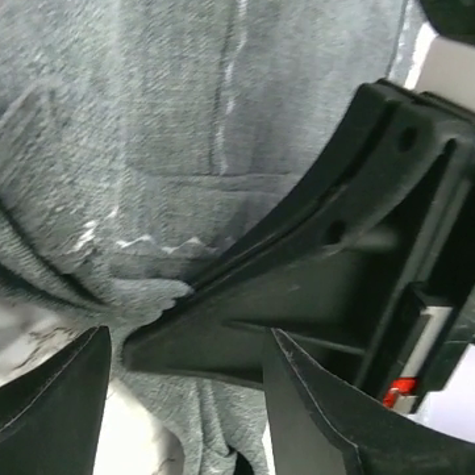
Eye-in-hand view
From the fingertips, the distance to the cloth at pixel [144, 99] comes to 0.079 m.
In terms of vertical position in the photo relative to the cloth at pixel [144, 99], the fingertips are further down.
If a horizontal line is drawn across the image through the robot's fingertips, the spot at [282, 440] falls below it.
